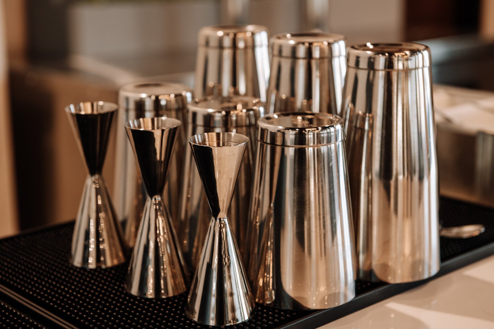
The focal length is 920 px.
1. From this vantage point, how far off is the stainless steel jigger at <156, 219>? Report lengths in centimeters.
60.7 cm
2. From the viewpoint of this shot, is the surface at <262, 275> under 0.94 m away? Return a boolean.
true
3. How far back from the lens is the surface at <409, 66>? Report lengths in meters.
0.603 m
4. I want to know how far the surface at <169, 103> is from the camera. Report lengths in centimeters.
65.6 cm
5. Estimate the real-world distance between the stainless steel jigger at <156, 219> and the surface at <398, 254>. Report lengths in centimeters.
16.6 cm
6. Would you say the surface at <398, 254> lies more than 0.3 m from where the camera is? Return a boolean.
true
